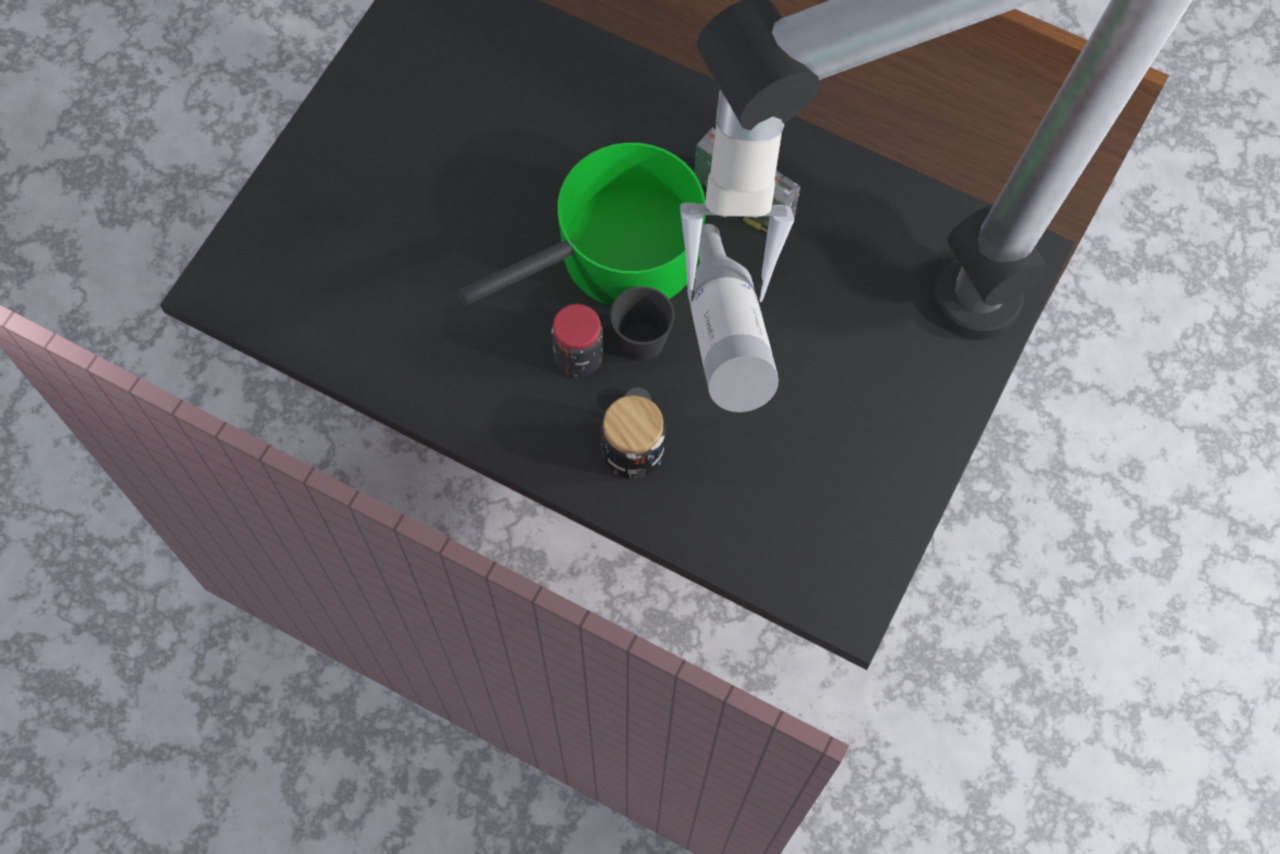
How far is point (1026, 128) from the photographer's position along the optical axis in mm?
2441

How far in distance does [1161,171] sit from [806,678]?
1272 mm

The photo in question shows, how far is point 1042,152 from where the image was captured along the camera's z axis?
6.431 ft

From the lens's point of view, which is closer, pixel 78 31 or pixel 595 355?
pixel 595 355

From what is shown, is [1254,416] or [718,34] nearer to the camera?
[718,34]

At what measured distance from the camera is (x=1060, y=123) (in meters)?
1.906

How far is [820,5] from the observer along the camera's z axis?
5.566 ft

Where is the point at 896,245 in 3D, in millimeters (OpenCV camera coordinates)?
(363, -257, 2371)

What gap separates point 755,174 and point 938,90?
0.789m

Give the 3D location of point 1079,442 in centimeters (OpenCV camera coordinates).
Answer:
(82.1, 2.9, 312.8)

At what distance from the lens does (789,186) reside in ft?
7.545

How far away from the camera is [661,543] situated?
2.206 m

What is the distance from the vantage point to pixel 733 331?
1820 mm

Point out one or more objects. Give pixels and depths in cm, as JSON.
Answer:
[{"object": "bottle", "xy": [730, 330], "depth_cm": 182.3}, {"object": "pot", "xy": [615, 225], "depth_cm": 237.5}]

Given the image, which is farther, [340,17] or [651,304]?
[340,17]

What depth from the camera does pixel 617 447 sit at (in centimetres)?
215.0

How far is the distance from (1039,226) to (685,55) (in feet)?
2.761

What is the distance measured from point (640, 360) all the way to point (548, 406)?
142 mm
